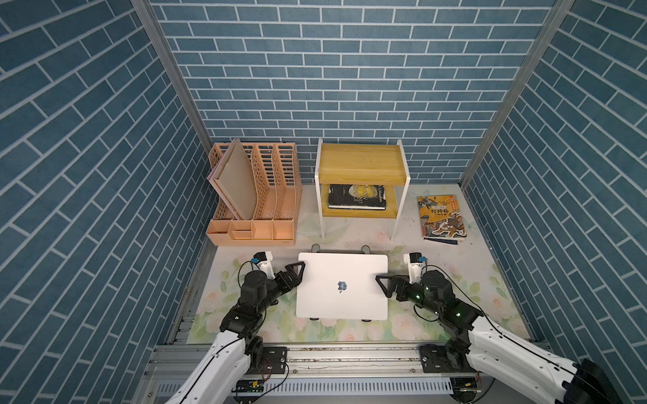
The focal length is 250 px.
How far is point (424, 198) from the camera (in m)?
1.162
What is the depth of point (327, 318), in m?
0.831
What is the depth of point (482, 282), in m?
0.917
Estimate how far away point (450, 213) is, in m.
1.088
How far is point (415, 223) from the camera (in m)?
1.089
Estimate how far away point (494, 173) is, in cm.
105.3
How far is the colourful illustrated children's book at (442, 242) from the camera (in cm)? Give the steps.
Opposite edges: (425, 240), (458, 244)
Real size ≈ 13.2 cm
Apparent size = √((458 − 425)² + (244 − 240)²) = 33 px
Depth = focal length × real size / apparent size = 250 × 13.2 / 33 = 100.0 cm
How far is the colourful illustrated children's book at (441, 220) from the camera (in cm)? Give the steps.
Opposite edges: (420, 222), (462, 217)
Real size ≈ 18.3 cm
Apparent size = √((462 − 420)² + (222 − 217)²) = 42 px
Depth = focal length × real size / apparent size = 250 × 18.3 / 42 = 108.9 cm
